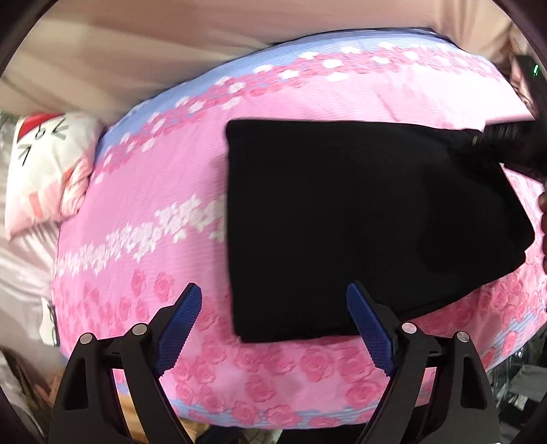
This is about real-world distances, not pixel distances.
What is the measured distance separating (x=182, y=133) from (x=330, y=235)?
12.98 inches

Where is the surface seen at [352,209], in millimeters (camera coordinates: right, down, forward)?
(82, -21, 204)

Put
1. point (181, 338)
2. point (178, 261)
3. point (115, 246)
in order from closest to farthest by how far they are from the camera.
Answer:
point (181, 338)
point (178, 261)
point (115, 246)

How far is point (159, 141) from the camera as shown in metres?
0.365

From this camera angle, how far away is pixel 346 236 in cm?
19.8

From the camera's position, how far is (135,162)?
371mm

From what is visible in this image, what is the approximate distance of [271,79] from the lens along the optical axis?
1.090ft

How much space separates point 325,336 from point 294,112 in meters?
0.299

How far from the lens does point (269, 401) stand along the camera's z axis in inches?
6.60

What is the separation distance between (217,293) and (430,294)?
0.736ft

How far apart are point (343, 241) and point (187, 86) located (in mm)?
524

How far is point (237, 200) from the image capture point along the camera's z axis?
243 millimetres

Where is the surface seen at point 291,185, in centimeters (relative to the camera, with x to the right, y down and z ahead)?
(2.1, -4.9, 22.9)

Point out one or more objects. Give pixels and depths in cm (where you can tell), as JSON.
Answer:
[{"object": "black pants", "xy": [359, 222], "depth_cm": 19.8}, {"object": "pink flowered bed cover", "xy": [171, 164], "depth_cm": 32.3}, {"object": "beige curtain", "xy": [137, 51]}]

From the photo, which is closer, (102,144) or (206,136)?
(206,136)

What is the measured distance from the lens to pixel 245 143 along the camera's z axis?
26.2 cm

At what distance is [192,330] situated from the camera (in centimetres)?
21.8
